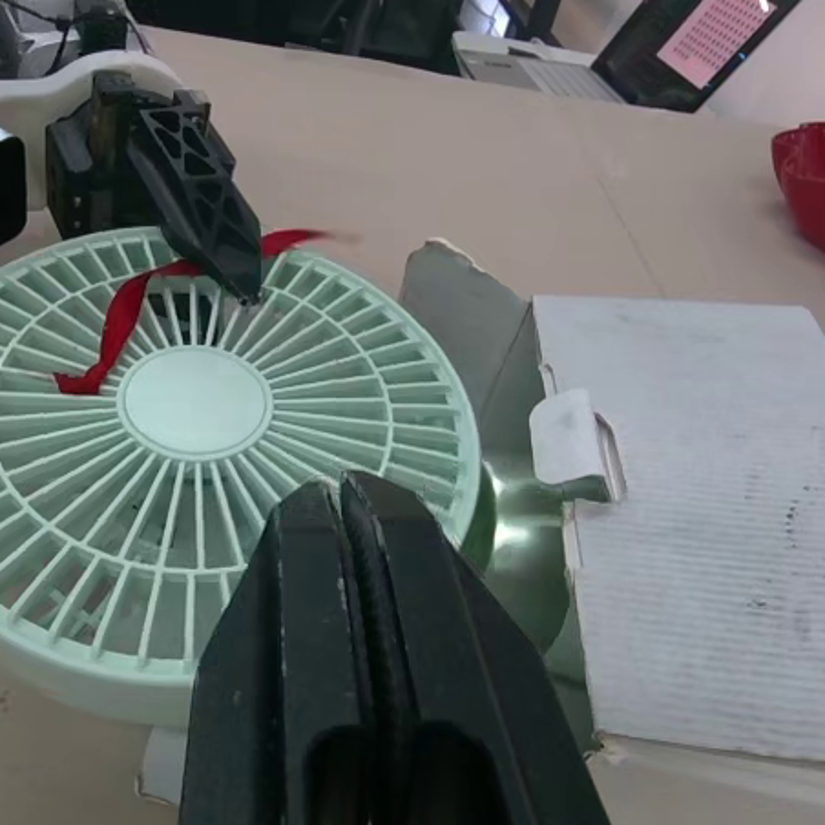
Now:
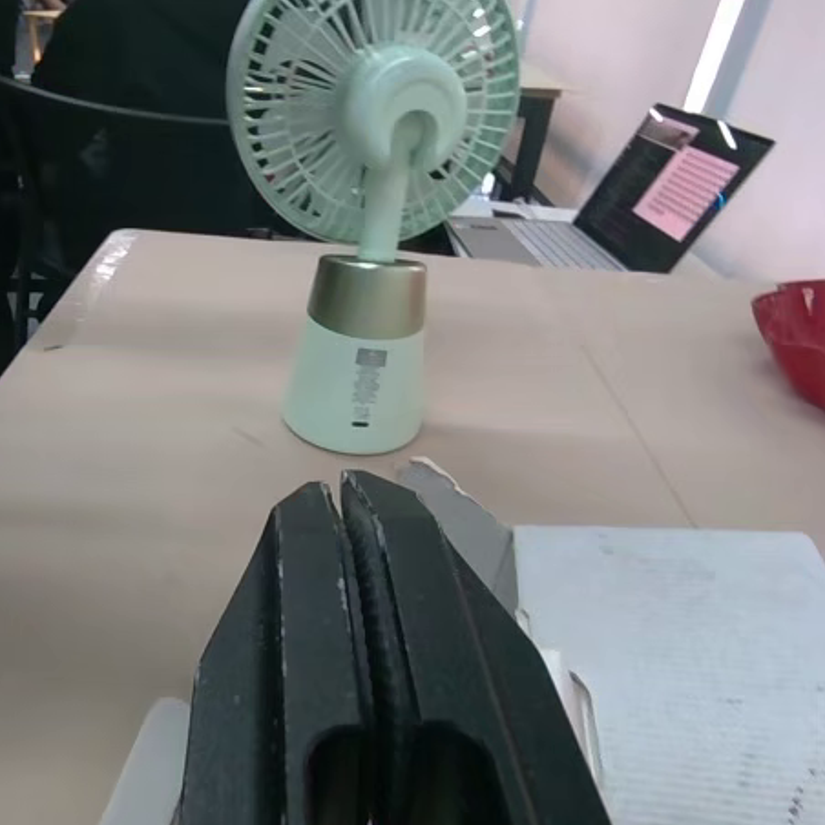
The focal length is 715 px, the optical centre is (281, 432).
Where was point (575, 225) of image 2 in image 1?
[593, 69]
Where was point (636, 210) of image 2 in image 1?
[659, 54]
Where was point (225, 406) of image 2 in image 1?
hidden
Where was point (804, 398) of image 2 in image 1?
[807, 243]
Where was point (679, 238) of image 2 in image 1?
[701, 85]
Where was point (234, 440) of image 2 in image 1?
hidden
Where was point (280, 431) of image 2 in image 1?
hidden
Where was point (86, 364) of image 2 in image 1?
hidden
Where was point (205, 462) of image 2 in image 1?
hidden
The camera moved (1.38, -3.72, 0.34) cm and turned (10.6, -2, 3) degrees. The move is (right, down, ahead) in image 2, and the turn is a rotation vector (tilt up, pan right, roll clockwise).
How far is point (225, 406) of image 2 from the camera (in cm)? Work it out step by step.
Match in image 1: hidden, so can't triangulate
Depth by eye ~ 44.0 cm
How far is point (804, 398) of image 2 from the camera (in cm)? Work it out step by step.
Match in image 1: (807, 243)
Lens distortion: too large to triangulate
Depth by eye ~ 50.7 cm
